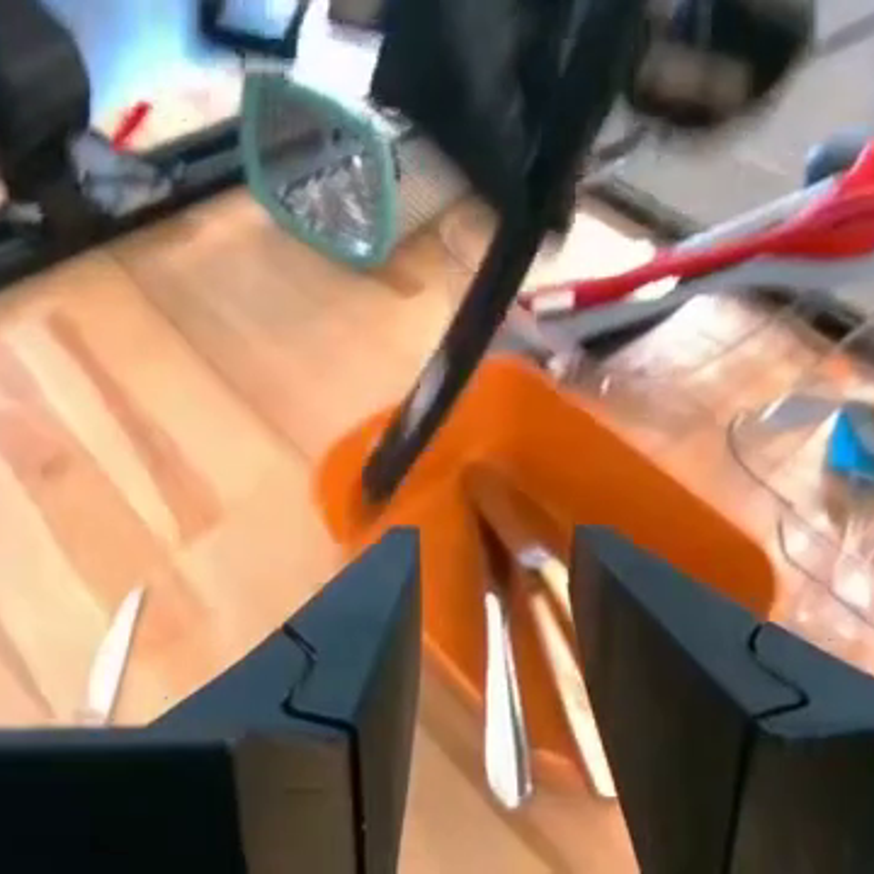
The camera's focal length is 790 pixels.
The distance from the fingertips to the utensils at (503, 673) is 0.258 metres.
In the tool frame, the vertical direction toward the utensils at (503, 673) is down.
